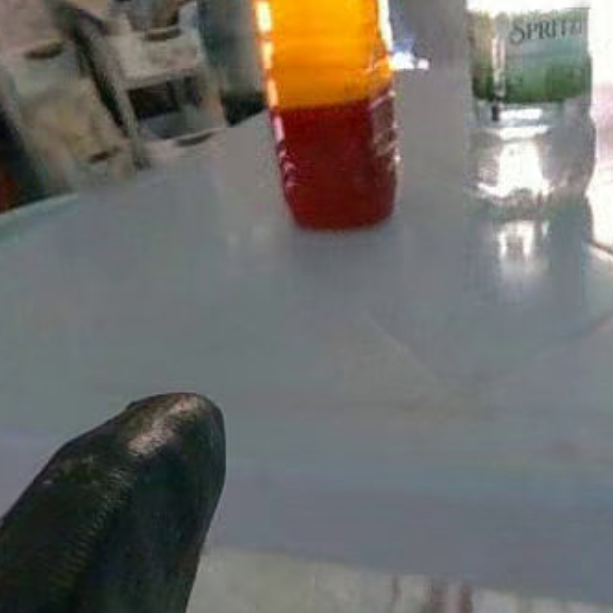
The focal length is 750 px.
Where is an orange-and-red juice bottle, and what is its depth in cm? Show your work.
Pixel: (325, 82)
Endpoints: (267, 95), (393, 76)
Size in the image = √((393 - 267)² + (95 - 76)²) = 127 px
True size ≈ 6.1 cm
Depth = focal length × true size / size in the image = 750 × 6.1 / 127 = 36.0 cm
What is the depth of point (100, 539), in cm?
6.4
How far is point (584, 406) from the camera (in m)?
0.23
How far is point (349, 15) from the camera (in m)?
0.33
